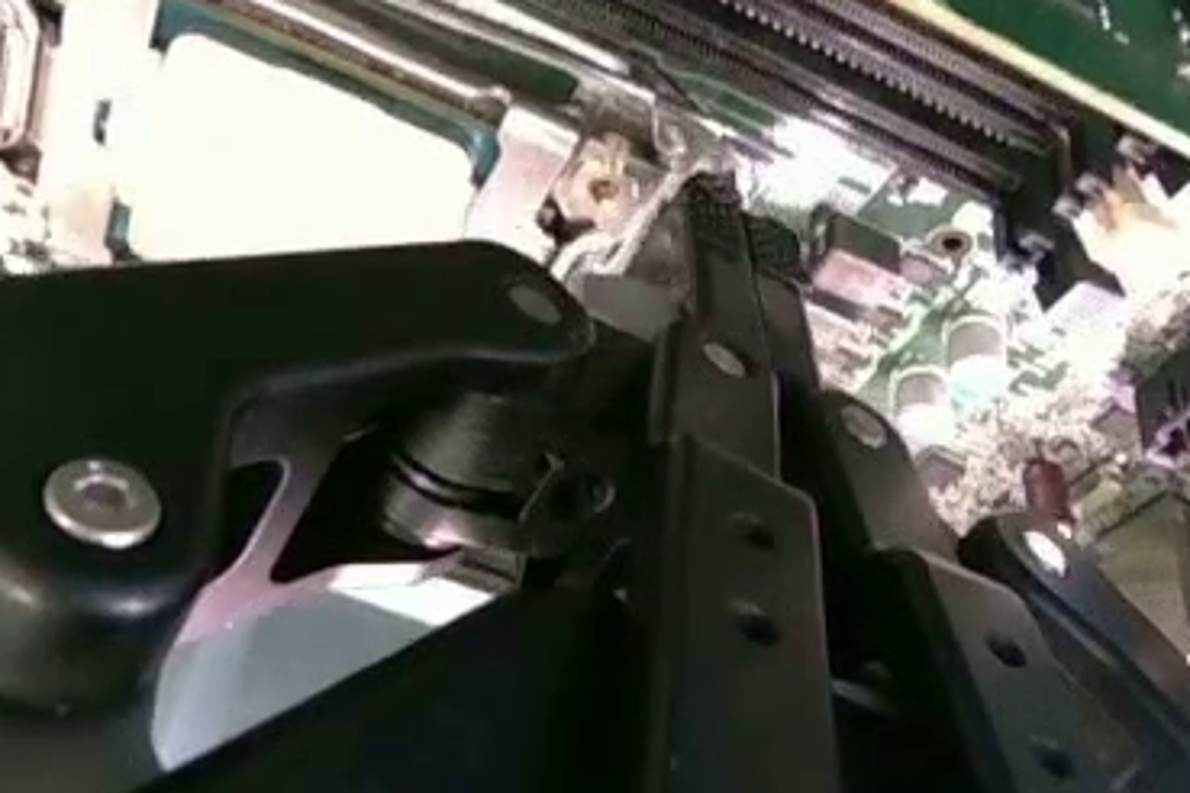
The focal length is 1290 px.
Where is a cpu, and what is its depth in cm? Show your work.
Position in the image: (285, 149)
Edges: (127, 145), (466, 145)
Size in pixels = 466 - 127 = 339 px
Actual size: about 4.4 cm
Distance from the camera = focal length * actual size / size in pixels = 1290 * 4.4 / 339 = 16.7 cm
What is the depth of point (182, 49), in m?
0.15
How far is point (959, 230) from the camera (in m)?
0.17
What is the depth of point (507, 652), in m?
0.08
